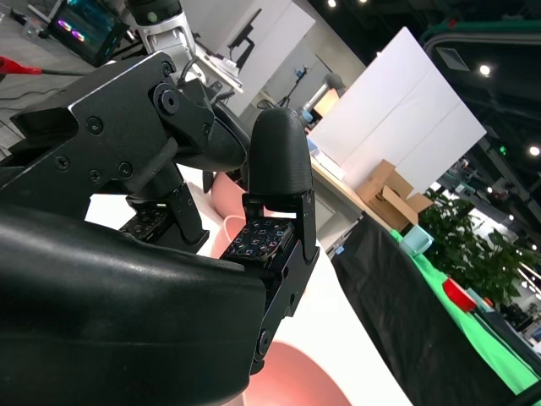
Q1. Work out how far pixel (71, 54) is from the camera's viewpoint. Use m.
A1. ~2.750 metres

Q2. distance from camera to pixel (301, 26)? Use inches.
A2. ~137.8 inches

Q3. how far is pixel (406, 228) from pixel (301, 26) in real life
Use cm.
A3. ~244.9 centimetres

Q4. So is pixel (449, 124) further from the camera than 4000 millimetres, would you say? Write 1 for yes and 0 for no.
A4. 0

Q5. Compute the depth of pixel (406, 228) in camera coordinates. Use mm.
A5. ~2310 millimetres

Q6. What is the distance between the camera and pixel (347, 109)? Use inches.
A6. ~87.9 inches

